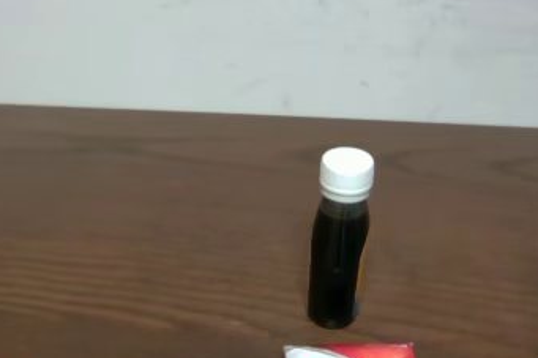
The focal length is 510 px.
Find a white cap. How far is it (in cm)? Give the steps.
Pixel: (347, 161)
Endpoints: (347, 147), (347, 202)
Size in pixels = 202 − 147 = 55 px
True size ≈ 3.2 cm
Distance = focal length × true size ÷ size in pixels = 510 × 3.2 ÷ 55 = 29.7 cm
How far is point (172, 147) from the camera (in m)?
0.551
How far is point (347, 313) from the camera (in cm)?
32.5
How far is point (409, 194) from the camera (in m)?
0.469
